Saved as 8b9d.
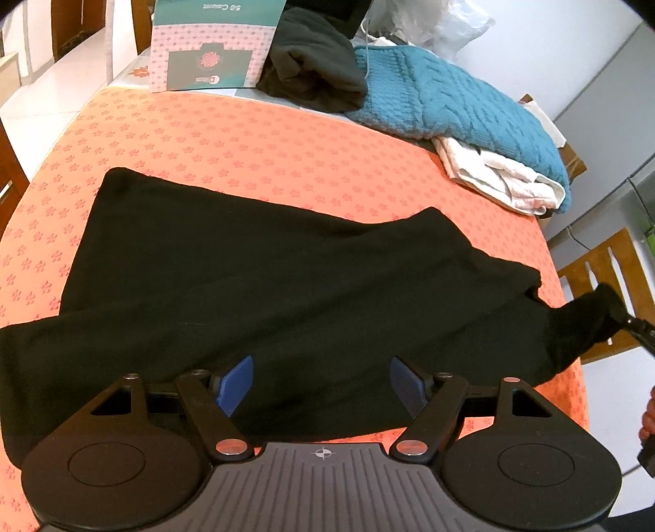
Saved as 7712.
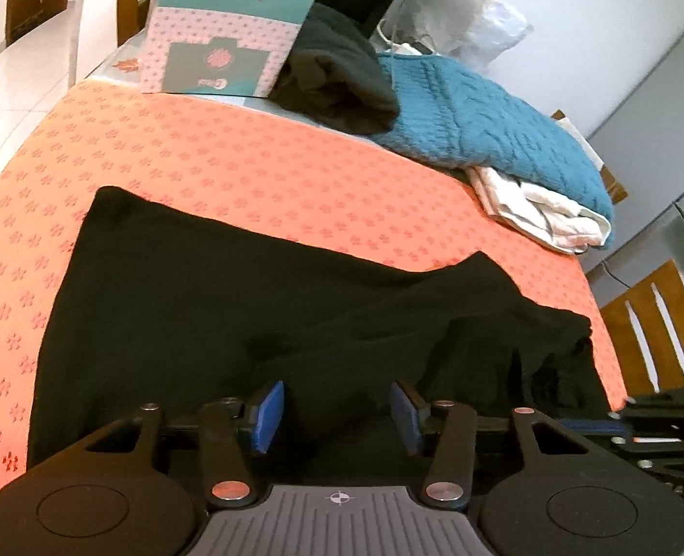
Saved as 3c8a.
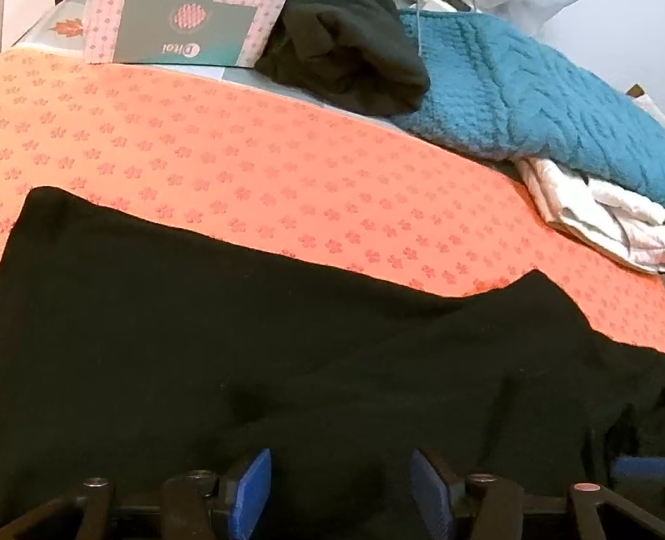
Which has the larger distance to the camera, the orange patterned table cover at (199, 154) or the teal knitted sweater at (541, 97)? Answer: the teal knitted sweater
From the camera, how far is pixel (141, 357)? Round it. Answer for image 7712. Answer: 18cm
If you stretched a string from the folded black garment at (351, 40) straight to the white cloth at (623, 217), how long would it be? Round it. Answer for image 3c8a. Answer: 35cm
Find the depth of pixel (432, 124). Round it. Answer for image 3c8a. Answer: 44cm
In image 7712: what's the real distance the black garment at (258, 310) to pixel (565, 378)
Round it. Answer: 30cm
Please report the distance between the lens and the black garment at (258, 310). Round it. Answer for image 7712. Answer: 23cm
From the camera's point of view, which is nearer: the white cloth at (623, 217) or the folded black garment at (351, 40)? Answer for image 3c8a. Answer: the folded black garment
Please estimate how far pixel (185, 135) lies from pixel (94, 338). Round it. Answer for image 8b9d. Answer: 24cm
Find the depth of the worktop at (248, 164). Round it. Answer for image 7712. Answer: 32cm
